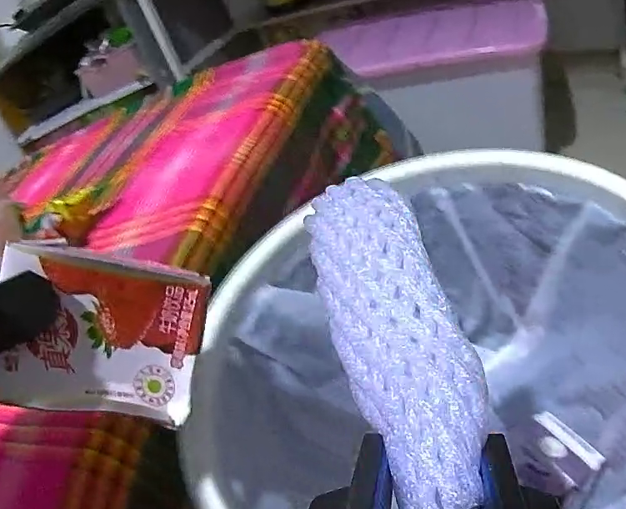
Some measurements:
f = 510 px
<question>How much farther into the scene does the surface at <625, 163> lie than the surface at <342, 180>? (Unit: cm)</question>
<answer>47.5</answer>
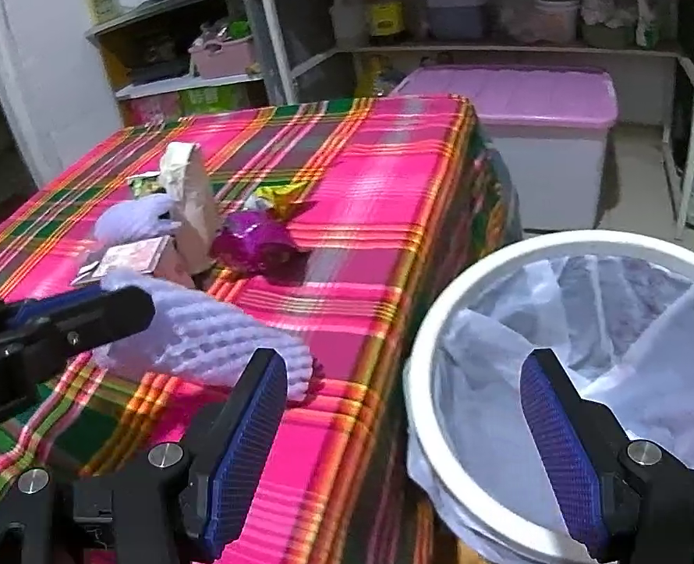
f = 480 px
<question>How much farther into the scene does the surface at <670, 214> lie than the surface at <80, 514>? (Unit: cm)</question>
<answer>96.0</answer>
